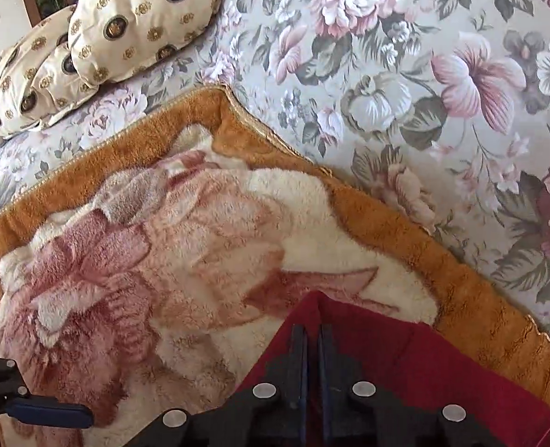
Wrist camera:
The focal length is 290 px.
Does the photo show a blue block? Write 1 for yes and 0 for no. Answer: 0
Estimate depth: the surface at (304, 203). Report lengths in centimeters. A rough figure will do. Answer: 23cm
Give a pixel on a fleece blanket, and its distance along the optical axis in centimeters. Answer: (190, 254), 22cm
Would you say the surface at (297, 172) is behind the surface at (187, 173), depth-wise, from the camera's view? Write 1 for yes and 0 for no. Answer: 0
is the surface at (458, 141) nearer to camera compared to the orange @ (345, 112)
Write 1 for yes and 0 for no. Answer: not found
